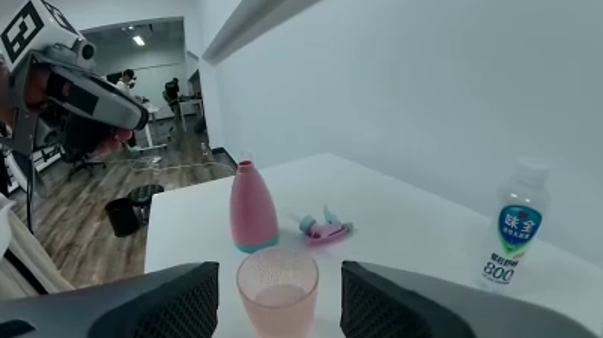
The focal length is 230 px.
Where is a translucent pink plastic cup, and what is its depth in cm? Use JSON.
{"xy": [277, 280], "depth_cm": 24.0}
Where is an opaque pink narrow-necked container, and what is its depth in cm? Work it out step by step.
Position in the image: (254, 227)
Edge pixels: (230, 206), (274, 206)
Span in the image = 274 - 230 = 44 px
Physical span ≈ 7.1 cm
Depth = focal length · physical span / span in the image = 230 · 7.1 / 44 = 37.1 cm
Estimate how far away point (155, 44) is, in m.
4.566
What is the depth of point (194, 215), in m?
0.498
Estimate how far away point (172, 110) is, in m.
4.875
